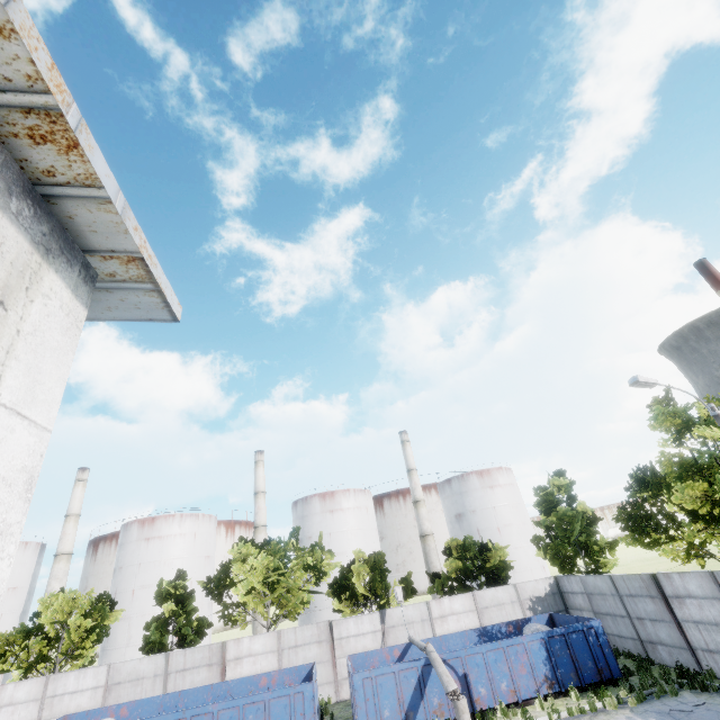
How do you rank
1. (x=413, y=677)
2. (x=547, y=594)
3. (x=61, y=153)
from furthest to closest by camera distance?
(x=547, y=594) → (x=413, y=677) → (x=61, y=153)

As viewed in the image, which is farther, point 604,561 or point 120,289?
point 604,561

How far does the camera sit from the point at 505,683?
50.4ft

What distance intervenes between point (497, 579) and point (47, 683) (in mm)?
27637

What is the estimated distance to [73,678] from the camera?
19.5 metres

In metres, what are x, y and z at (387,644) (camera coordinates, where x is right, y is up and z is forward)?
(1.64, -16.88, 21.39)

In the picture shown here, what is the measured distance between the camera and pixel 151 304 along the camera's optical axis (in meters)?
3.11

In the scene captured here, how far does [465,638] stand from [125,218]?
966 inches

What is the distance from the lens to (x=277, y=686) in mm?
17953

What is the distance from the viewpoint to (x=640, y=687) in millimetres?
14570

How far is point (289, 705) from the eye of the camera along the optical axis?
14508 mm

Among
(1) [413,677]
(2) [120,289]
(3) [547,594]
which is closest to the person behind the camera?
(2) [120,289]

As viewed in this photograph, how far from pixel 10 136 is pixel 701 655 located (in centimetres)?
2475

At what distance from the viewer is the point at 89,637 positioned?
2172 cm

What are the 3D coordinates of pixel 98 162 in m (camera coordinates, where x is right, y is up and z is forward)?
(-1.56, 1.18, 2.15)

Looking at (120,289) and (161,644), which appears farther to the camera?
(161,644)

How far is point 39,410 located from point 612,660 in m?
23.2

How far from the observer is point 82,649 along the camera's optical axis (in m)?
23.4

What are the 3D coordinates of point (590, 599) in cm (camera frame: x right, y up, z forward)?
(1336, -1388, 2091)

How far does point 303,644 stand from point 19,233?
2578cm

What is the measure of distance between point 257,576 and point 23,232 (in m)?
28.9

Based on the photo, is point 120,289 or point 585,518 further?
point 585,518

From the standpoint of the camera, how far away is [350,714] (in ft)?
58.1
